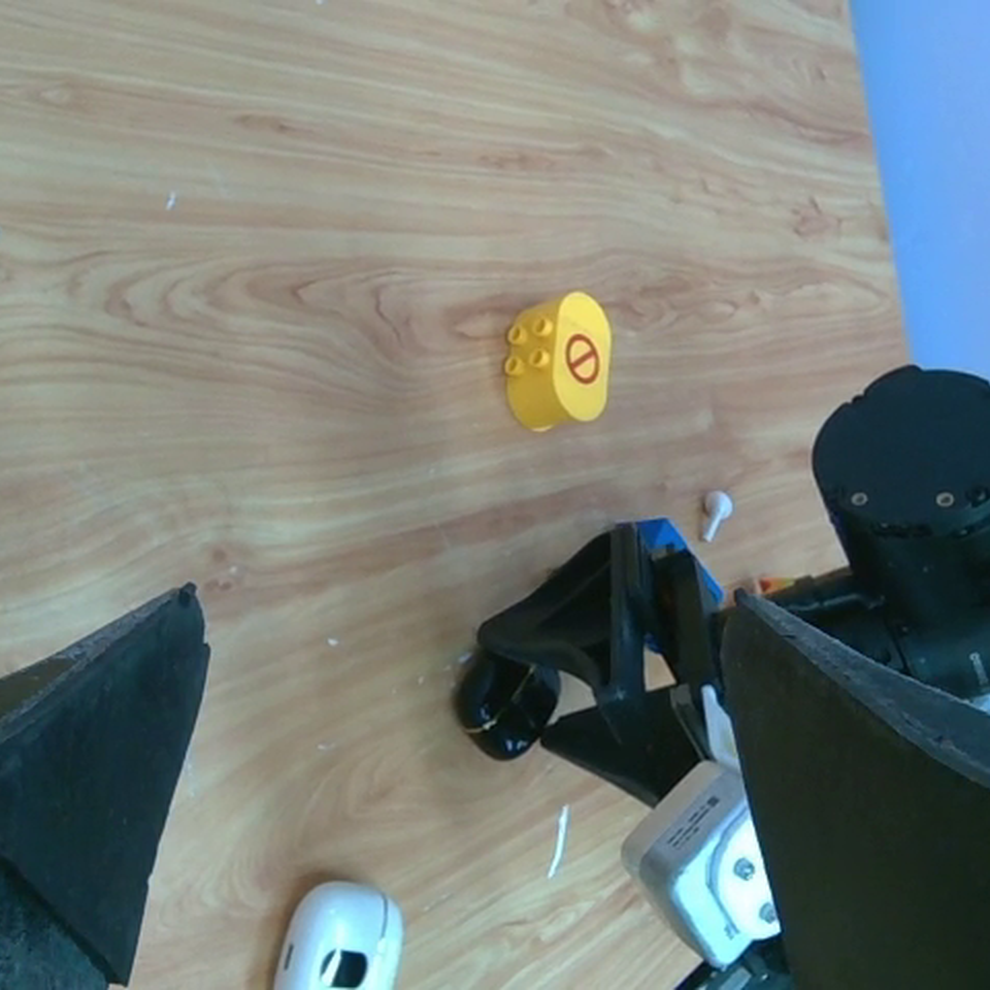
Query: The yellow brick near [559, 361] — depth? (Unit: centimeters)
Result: The camera is 41.2 cm from the yellow brick near [559, 361].
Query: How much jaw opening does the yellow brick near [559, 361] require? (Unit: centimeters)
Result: Looks like 5.2 cm.
